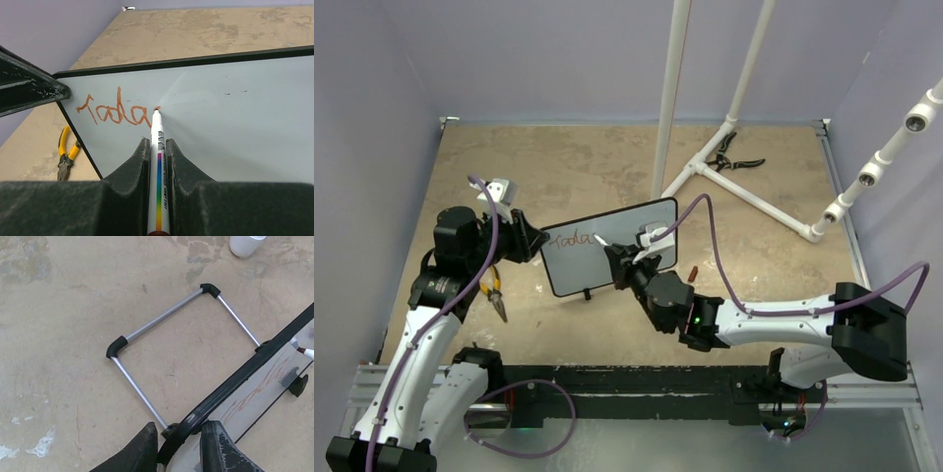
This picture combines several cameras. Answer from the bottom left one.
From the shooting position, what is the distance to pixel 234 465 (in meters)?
0.091

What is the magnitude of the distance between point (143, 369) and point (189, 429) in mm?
235

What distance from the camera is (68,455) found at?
0.319 m

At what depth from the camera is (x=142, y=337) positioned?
0.373m

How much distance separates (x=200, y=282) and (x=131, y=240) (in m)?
0.091

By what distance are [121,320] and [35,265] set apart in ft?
0.331

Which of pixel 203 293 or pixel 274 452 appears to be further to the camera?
pixel 203 293

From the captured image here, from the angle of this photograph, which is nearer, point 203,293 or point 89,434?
point 89,434

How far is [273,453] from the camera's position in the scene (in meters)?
0.365

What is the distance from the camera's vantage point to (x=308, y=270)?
1.533ft

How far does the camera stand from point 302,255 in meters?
0.473

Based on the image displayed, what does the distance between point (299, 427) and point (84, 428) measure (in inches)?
9.43

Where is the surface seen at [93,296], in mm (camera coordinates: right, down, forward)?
(-64, -59, 376)

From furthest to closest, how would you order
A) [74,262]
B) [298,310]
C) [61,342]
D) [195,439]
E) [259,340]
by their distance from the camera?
[298,310], [259,340], [74,262], [61,342], [195,439]

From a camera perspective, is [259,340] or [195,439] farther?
[259,340]

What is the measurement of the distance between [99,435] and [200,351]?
0.140 meters

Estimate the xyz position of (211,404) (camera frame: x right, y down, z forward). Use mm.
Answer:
(21, 19, 132)

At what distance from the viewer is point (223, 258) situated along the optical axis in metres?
0.435

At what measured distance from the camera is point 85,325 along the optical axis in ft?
1.191

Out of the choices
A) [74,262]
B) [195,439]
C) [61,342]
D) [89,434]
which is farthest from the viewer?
[74,262]

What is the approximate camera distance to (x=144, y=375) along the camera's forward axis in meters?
0.360

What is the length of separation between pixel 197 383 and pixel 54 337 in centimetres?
15.1

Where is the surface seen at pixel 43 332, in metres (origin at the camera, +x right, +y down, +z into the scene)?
(-0.108, -0.020, 0.351)
